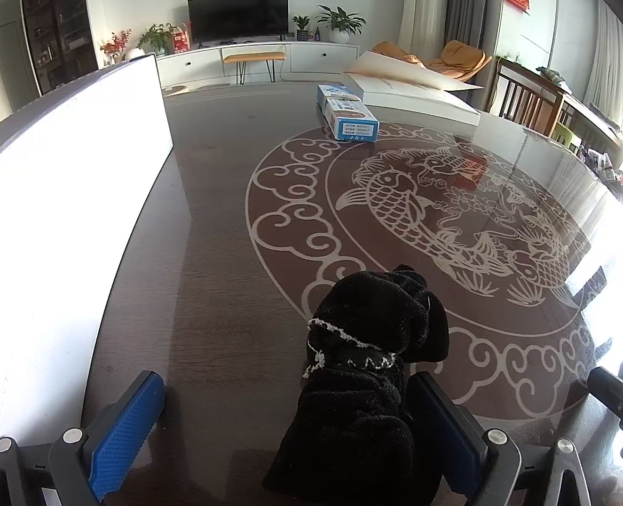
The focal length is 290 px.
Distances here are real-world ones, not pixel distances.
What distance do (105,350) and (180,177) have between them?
155 mm

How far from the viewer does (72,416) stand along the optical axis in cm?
7.9

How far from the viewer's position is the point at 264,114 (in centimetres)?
32.6

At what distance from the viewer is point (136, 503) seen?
0.066 m

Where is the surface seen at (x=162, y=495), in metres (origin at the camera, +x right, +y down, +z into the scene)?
(-0.057, 0.094, 0.072)

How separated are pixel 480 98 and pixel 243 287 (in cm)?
278.8

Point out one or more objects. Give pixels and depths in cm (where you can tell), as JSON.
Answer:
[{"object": "large white panel", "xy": [22, 247]}, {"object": "dark round table", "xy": [214, 257], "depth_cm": 15.9}, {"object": "flat white box", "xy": [411, 94], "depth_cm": 37.4}, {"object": "black fuzzy cloth", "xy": [364, 389], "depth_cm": 8.3}]

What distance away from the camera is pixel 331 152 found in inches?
10.13

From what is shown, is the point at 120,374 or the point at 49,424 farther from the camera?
the point at 120,374

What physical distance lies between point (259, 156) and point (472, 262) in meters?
0.190

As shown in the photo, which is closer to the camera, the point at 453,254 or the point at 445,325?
the point at 445,325

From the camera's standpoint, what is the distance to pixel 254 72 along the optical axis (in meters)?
2.238

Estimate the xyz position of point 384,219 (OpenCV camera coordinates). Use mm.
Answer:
(50, -24, 194)

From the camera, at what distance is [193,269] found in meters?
0.153

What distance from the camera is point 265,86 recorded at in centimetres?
42.8

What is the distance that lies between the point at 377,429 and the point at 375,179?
19.6cm

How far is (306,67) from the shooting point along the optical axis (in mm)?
2306

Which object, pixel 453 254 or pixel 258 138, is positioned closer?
pixel 453 254
